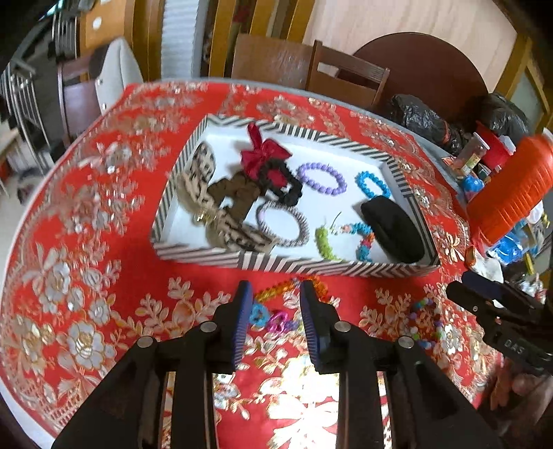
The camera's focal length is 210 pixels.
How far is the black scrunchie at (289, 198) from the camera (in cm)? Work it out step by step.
Actual size ≈ 6.2 cm
Edge pixels: (261, 165), (300, 197)
Apparent size = √((300 − 261)² + (197 − 165)²) = 50 px
Distance = focal length × actual size ÷ apparent size = 210 × 6.2 ÷ 50 = 26.0 cm
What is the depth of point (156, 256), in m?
0.187
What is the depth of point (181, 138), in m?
0.296
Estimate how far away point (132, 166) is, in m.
0.244
